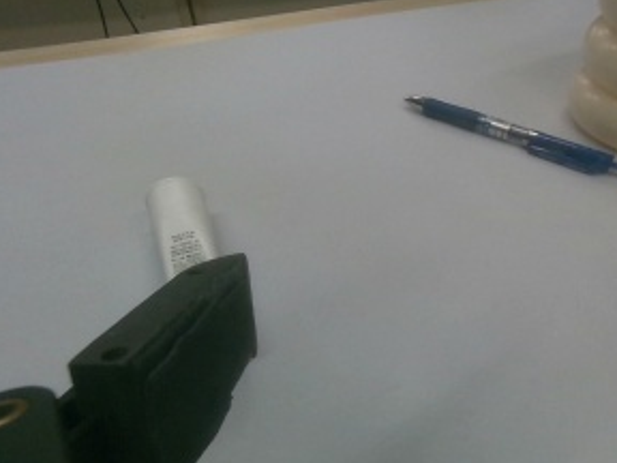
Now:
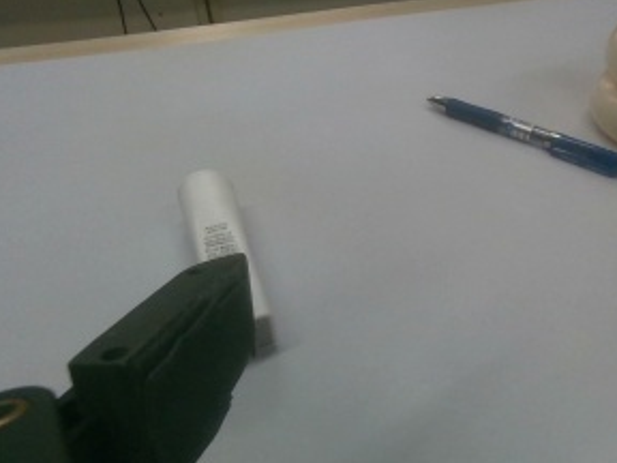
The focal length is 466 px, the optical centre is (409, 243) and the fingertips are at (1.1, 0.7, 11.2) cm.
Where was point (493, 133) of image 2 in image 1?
[471, 133]
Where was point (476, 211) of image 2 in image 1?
[454, 211]
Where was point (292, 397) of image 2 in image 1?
[280, 401]
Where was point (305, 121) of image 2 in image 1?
[281, 123]
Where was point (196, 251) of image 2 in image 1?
[162, 260]
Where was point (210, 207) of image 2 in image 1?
[177, 215]
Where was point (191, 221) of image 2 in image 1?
[158, 230]
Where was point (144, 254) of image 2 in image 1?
[112, 263]
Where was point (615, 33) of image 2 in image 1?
[591, 29]
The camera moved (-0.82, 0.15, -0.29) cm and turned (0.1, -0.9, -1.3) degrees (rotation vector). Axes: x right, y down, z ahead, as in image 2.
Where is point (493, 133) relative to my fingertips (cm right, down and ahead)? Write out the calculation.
In image 1: (471, 133)
Lens distortion: small
Without the rotation = (471, 133) rotated by (-0.1, 0.9, 1.3) degrees = (481, 135)
Disparity in x = 481 − 493 = -12 px
Pixels from centre = 481 − 409 = 72 px
Depth = (focal length × move right − pixels from centre × move ahead) ÷ disparity = (466 × (-0.82) − 72 × (-0.29)) ÷ (-12) = (-382.12 − (-20.88)) ÷ (-12) = -361.24 ÷ (-12) = 30.1 cm
Right of the camera = (x − centre x) × depth ÷ focal length = (493 − 409) × 30.1 ÷ 466 = 5.4 cm
Down from the camera = (y − centre y) × depth ÷ focal length = (133 − 243) × 30.1 ÷ 466 = -7.1 cm
Offset = (right, down, depth) − fingertips = (5.4, -7.1, 30.1) − (1.1, 0.7, 11.2) = (4.3, -7.8, 18.9) cm
Between the fingers? no
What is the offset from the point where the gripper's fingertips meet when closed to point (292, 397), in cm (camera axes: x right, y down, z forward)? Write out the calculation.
In image 1: (280, 401)
Lens distortion: small
Without the rotation = (280, 401) rotated by (-0.1, 0.9, 1.3) degrees = (284, 398)
Disparity in x = 284 − 292 = -8 px, too small to triangulate
Estimated depth ≈ 15.8 cm
Right of the camera = (x − centre x) × depth ÷ focal length = (292 − 409) × 15.8 ÷ 466 = -4.0 cm
Down from the camera = (y − centre y) × depth ÷ focal length = (397 − 243) × 15.8 ÷ 466 = 5.2 cm
Offset = (right, down, depth) − fingertips = (-4.0, 5.2, 15.8) − (1.1, 0.7, 11.2) = (-5.1, 4.5, 4.6) cm
Between the fingers? no
